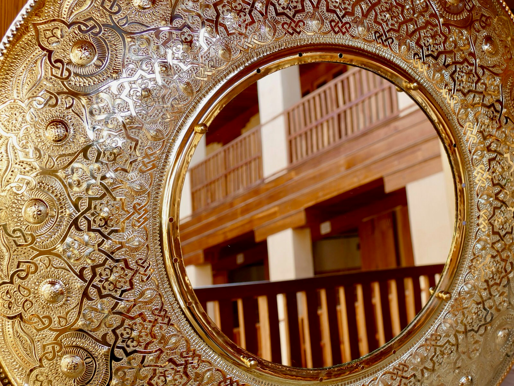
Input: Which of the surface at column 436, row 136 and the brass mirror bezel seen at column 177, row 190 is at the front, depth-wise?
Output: the brass mirror bezel seen at column 177, row 190
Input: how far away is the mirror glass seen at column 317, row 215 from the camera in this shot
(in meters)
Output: 0.833 m
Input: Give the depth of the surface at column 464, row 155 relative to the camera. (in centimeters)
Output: 91.2 cm
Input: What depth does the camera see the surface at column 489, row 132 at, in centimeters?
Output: 93.1 cm
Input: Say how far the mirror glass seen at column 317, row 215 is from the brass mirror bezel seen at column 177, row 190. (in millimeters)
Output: 182 mm
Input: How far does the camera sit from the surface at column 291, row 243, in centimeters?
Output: 81.5 cm
